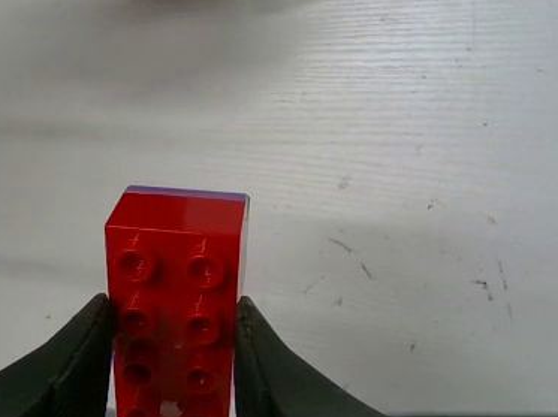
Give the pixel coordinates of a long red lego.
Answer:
(175, 280)

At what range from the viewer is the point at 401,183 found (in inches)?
14.72

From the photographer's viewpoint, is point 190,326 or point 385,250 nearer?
point 190,326

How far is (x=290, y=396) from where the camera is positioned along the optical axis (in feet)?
0.276

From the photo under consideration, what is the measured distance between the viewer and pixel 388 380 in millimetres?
374

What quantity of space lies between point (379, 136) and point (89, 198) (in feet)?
0.687

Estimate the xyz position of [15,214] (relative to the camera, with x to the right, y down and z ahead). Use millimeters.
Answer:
(-205, 4, 437)

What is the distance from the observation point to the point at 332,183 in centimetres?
38.3

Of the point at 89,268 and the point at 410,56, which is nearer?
the point at 410,56

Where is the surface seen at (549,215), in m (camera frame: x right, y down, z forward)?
(0.153, 0.005, 0.356)

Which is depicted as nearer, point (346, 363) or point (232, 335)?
point (232, 335)

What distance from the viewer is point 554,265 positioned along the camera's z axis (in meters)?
0.355

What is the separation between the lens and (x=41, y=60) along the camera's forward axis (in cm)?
43.3

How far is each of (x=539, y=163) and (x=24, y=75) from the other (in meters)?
0.360

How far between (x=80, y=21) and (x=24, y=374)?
1.284ft

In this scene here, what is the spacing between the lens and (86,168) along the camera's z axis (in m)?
0.423

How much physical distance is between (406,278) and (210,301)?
10.09 inches

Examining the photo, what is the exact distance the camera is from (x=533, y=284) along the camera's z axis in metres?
0.357
